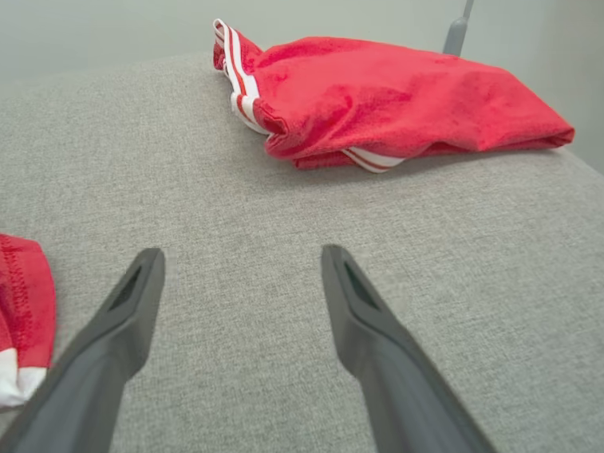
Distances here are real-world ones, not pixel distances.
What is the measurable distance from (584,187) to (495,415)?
0.17 metres

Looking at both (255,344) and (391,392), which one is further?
(255,344)

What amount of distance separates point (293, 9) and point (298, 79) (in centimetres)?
57.7

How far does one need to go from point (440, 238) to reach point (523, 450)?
0.10 m

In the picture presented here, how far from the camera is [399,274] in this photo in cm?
19.8

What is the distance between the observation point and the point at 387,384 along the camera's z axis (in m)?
0.07

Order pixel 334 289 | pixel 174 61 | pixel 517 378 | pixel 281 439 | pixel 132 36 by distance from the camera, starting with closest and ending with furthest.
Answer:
1. pixel 334 289
2. pixel 281 439
3. pixel 517 378
4. pixel 174 61
5. pixel 132 36

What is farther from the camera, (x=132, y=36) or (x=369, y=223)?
(x=132, y=36)

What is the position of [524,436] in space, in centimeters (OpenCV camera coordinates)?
(7.9, 7.6, 15.4)

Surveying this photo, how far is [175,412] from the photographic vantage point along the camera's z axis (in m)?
0.14

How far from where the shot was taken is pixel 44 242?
0.610 feet

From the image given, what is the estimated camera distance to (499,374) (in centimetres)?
17.0

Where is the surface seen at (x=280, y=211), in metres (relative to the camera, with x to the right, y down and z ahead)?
(-0.012, -0.008, 0.219)

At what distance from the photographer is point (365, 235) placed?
0.697 feet

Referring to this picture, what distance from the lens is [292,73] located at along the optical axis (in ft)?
0.88

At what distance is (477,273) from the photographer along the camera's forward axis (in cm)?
20.4

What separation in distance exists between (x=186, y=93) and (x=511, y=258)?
0.834 ft

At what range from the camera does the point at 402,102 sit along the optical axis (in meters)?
0.25

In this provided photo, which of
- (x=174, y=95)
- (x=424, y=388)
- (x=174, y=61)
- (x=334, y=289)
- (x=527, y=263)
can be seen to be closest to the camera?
(x=424, y=388)

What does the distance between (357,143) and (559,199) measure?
0.407 ft

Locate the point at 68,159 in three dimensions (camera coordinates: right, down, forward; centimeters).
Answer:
(-15.3, -4.4, 23.7)

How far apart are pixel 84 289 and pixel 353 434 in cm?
13.0

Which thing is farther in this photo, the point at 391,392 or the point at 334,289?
the point at 334,289
